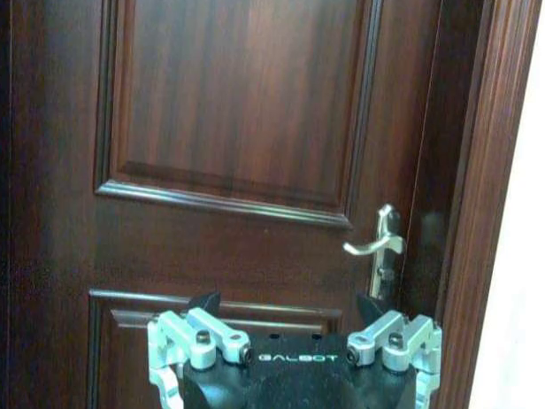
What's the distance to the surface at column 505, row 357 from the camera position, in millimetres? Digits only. 512
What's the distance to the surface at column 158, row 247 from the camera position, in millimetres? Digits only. 493
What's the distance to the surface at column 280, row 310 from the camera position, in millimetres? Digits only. 538
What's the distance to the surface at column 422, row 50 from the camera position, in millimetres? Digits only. 528
